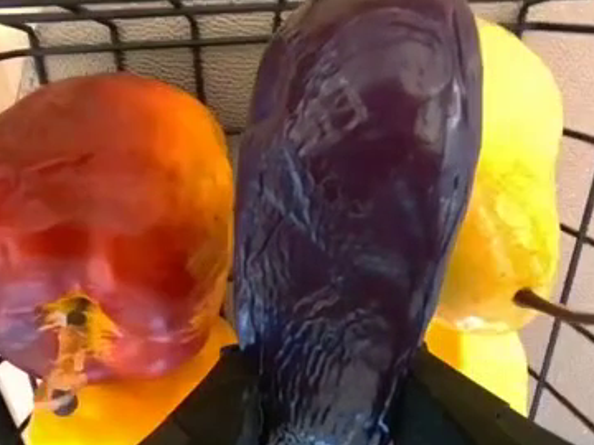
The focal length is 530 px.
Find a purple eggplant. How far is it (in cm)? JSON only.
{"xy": [360, 142], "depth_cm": 7.4}
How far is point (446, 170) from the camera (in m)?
0.074
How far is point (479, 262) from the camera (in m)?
0.136
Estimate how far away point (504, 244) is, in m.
0.133
